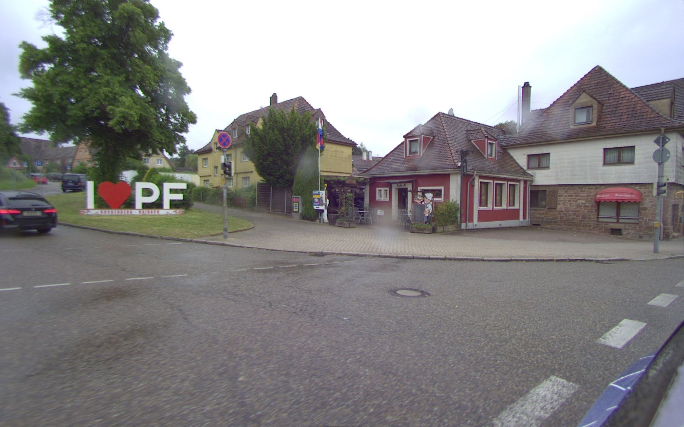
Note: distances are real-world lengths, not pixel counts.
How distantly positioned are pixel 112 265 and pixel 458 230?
601 inches

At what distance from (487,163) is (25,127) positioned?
2701cm

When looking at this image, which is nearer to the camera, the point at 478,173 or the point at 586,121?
the point at 478,173

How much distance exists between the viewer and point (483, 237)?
16311mm

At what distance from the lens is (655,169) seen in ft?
66.9

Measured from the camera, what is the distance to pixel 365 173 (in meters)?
24.6

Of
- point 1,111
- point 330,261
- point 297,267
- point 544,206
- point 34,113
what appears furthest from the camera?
point 1,111

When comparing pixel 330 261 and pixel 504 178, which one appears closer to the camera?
pixel 330 261

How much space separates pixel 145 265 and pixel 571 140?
25885 millimetres

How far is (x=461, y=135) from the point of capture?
2309 cm

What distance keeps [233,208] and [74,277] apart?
1905 centimetres

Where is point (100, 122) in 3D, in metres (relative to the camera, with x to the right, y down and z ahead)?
(-15.96, -5.60, 23.80)

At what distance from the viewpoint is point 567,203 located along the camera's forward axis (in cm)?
2405

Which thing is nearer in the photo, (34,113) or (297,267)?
(297,267)

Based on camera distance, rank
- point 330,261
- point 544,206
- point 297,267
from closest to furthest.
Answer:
point 297,267 → point 330,261 → point 544,206

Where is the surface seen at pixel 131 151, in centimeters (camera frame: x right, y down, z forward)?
(-1610, -441, 2766)

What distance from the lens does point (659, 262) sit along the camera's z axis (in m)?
11.6

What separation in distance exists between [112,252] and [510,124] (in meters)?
30.8

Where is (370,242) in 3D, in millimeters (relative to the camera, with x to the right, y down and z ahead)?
(1284, 1250, 13805)

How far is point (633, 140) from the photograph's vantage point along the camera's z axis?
21.1 meters

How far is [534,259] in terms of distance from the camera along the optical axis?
11700mm

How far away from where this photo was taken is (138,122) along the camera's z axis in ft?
73.7

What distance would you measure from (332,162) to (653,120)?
24154 mm
